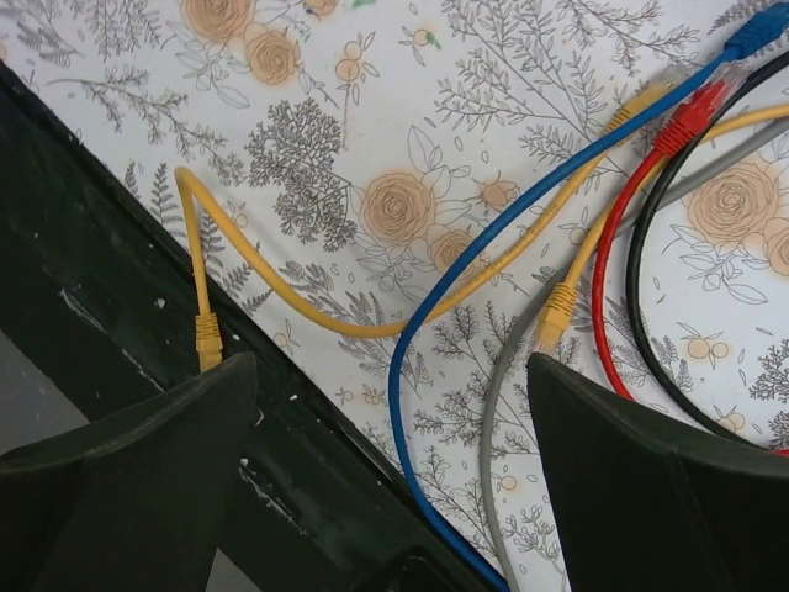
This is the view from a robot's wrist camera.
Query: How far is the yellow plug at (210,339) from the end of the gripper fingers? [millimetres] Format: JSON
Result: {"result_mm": 174}
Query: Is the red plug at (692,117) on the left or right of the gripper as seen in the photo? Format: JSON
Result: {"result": "right"}
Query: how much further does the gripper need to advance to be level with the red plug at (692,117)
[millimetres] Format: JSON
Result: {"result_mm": 122}
